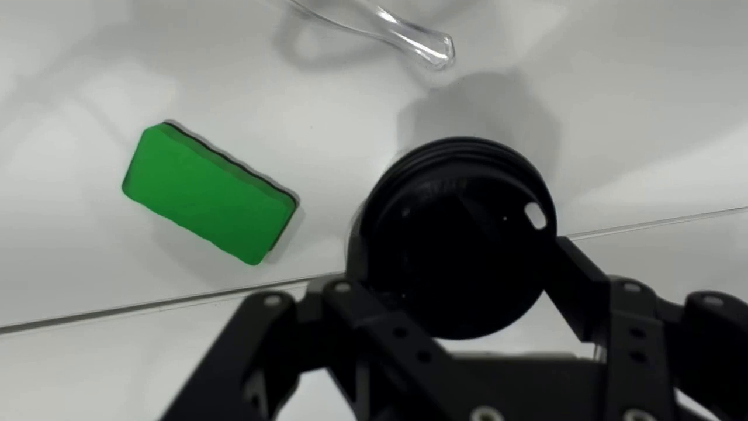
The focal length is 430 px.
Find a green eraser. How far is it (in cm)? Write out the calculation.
Location: (211, 192)
Endpoints: (135, 150), (282, 235)
Apparent size = √((282 − 135)² + (235 − 150)²) = 170 px
Physical size ≈ 10.7 cm
Distance from the camera = focal length × physical size ÷ apparent size = 430 × 10.7 ÷ 170 = 27.1 cm
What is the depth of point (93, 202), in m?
0.312
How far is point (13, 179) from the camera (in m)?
0.309
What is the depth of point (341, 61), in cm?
26.3
